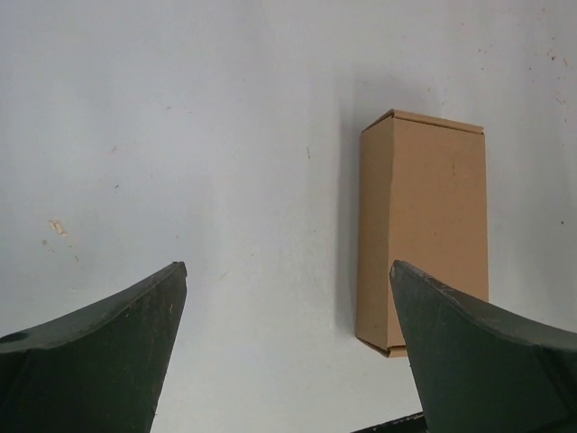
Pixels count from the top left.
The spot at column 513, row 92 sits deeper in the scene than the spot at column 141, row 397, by 10.7 inches.
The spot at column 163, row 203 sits 10.4 inches from the camera.
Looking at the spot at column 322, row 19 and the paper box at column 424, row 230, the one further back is the spot at column 322, row 19.
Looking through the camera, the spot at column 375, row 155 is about 11.4 inches away.
